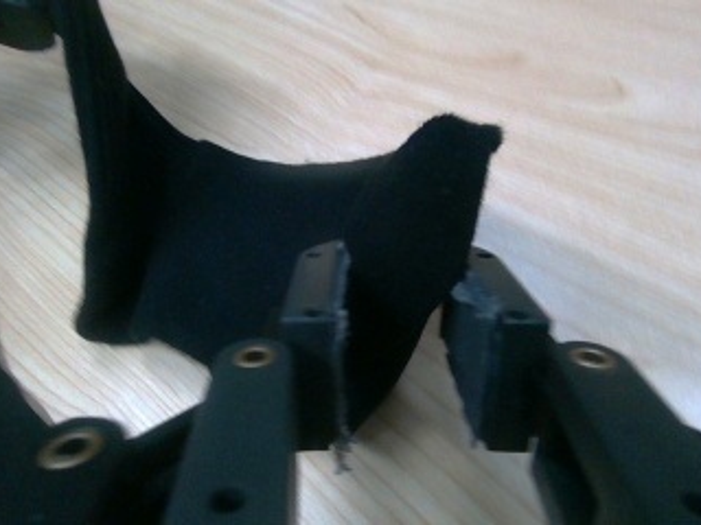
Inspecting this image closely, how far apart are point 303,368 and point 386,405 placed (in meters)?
0.066

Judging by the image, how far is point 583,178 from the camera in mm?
161

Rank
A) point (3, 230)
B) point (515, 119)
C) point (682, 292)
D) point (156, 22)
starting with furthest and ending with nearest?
point (156, 22) → point (3, 230) → point (515, 119) → point (682, 292)

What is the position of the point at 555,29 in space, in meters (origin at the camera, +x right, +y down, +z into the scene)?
(0.087, -0.099, 0.202)

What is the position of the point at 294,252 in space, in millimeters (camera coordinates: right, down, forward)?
(-19, -3, 162)

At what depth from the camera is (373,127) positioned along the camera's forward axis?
0.631 ft

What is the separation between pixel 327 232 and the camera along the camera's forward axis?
16.5 cm

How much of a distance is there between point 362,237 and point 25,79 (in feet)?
0.905

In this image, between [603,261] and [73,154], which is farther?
[73,154]

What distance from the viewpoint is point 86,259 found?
161 millimetres

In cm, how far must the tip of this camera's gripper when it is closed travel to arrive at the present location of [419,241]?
2.7

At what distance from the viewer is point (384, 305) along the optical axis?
3.61 inches

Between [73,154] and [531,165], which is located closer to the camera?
[531,165]

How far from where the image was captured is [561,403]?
2.54 inches

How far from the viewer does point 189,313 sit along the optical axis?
0.159 meters

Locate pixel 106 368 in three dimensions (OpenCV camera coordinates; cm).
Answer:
(-8.2, 3.6, 15.9)

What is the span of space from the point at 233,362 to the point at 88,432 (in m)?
0.020

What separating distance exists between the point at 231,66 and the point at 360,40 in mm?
65

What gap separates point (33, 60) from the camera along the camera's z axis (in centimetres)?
27.8

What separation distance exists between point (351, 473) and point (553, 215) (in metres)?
0.102

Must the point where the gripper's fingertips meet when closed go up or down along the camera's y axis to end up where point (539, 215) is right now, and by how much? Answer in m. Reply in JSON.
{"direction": "up", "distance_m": 0.022}

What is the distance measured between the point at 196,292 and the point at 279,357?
0.331 feet

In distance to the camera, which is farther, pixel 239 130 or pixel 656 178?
pixel 239 130

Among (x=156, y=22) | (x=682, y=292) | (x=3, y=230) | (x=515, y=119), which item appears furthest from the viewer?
(x=156, y=22)

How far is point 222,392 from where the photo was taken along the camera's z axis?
0.210ft

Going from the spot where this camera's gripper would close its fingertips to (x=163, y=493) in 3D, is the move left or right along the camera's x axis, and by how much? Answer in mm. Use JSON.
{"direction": "left", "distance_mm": 32}

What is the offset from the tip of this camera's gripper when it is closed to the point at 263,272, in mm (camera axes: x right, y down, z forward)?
(-37, -3, 48)
